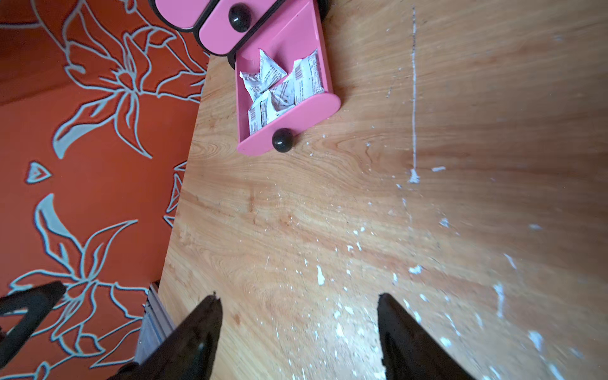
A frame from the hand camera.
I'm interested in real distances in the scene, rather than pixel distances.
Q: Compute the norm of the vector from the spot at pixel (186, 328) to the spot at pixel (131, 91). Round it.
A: 65 cm
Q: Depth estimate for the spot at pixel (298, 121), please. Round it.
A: 28 cm
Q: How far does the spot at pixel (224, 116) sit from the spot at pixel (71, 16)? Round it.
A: 37 cm
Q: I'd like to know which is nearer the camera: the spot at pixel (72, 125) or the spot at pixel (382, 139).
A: the spot at pixel (382, 139)
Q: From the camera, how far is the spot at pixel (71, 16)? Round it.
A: 45 cm
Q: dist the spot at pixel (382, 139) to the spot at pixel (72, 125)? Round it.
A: 64 cm
